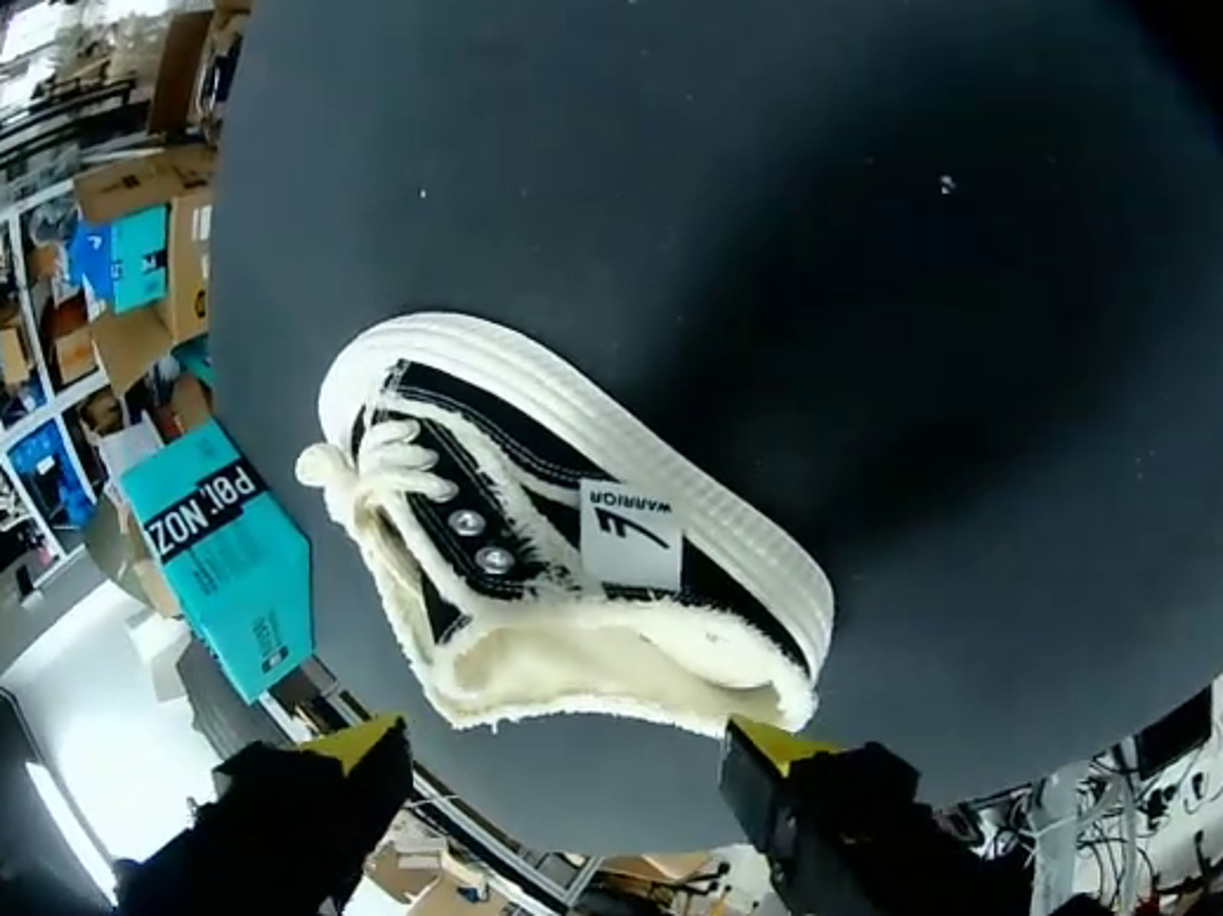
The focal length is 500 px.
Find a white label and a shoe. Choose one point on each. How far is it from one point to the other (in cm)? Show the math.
White label: pixel (629, 530), depth ≈ 15.9 cm
Shoe: pixel (560, 567), depth ≈ 14.9 cm
Difference across the image ≈ 2.5 cm
Depth difference = 15.9 - 14.9 = 1.0 cm
Straight-line distance = √(difference across the image² + depth difference²) = √(2.5² + 1.0²) = 2.7 cm
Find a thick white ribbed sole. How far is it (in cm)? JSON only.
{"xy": [496, 360], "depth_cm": 18.9}
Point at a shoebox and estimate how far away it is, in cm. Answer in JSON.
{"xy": [230, 553], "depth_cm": 42.0}
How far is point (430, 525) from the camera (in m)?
0.158
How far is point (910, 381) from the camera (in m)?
0.122
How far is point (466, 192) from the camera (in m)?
0.172
